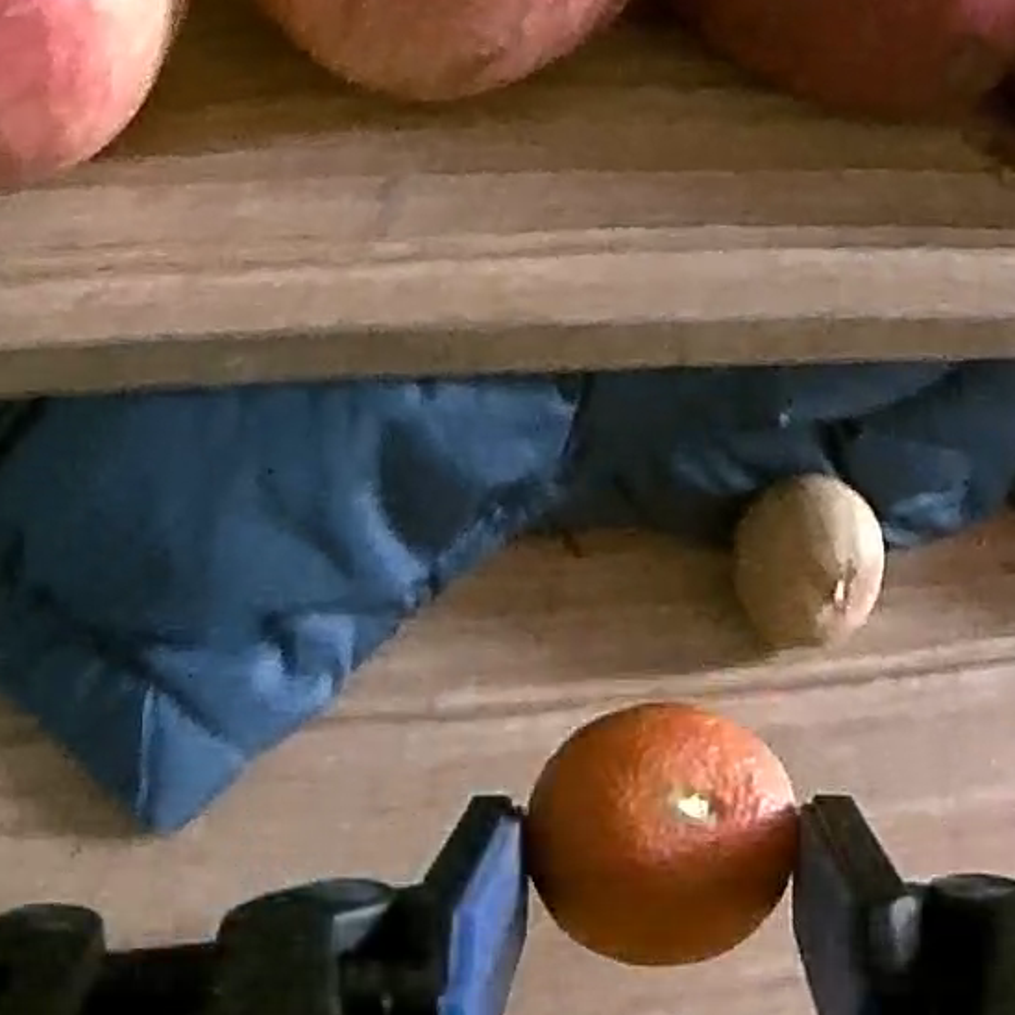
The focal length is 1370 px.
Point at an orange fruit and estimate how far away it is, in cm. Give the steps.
Location: (660, 832)
Endpoints: (660, 703), (660, 964)
Apparent size = 964 - 703 = 261 px
Real size ≈ 2.9 cm
Depth = focal length · real size / apparent size = 1370 · 2.9 / 261 = 15.2 cm
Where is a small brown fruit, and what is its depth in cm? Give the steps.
Location: (805, 557)
Endpoints: (808, 476), (808, 646)
Apparent size = 646 - 476 = 170 px
Real size ≈ 3.0 cm
Depth = focal length · real size / apparent size = 1370 · 3.0 / 170 = 24.2 cm
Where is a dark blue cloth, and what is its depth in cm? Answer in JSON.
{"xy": [167, 574], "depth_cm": 20.1}
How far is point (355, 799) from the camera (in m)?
0.217
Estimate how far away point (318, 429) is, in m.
0.198
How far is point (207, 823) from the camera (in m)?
0.210
